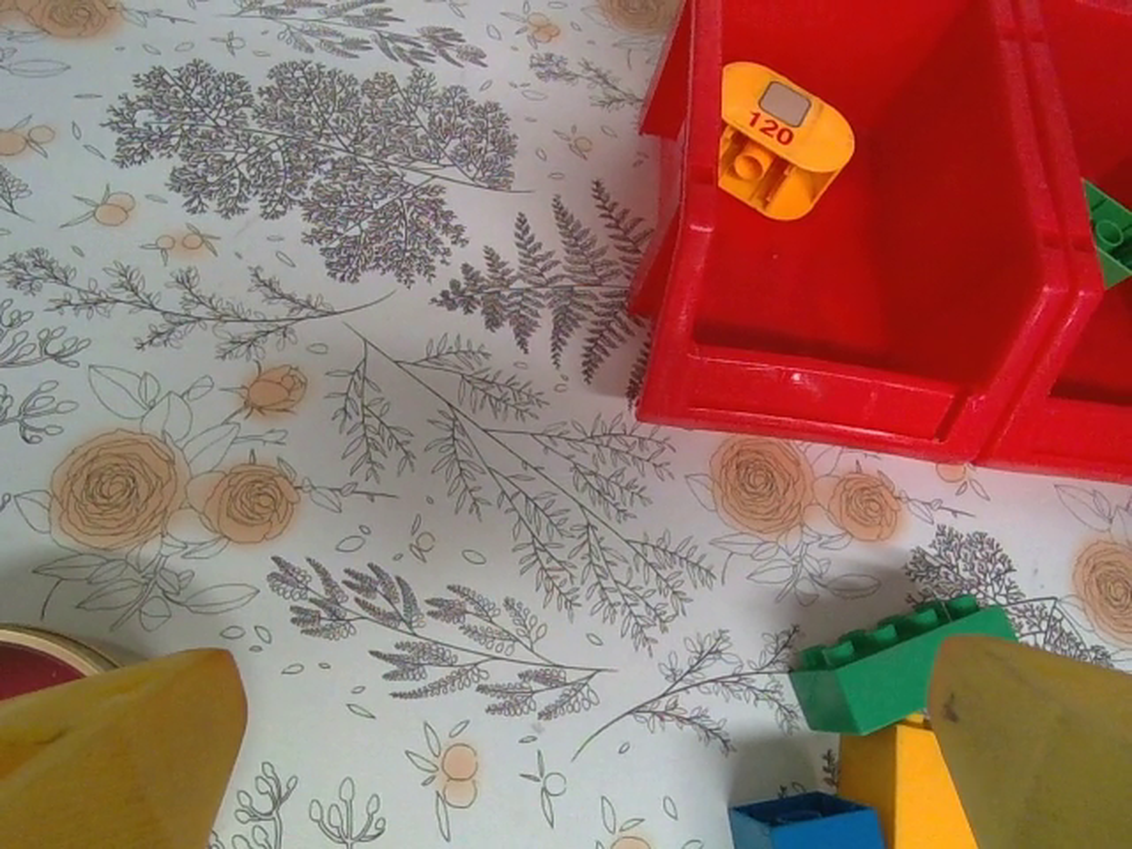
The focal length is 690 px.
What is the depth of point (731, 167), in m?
0.29
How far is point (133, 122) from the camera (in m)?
0.26
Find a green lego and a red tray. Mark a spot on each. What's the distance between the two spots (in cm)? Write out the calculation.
Green lego: at (858, 685), depth ≈ 20.1 cm
Red tray: at (890, 319), depth ≈ 27.8 cm
Difference in the image plane ≈ 12.8 cm
Depth difference = 27.8 - 20.1 = 7.7 cm
Distance = √(difference in the image plane² + depth difference²) = √(12.8² + 7.7²) = 14.9 cm
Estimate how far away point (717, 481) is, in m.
0.25
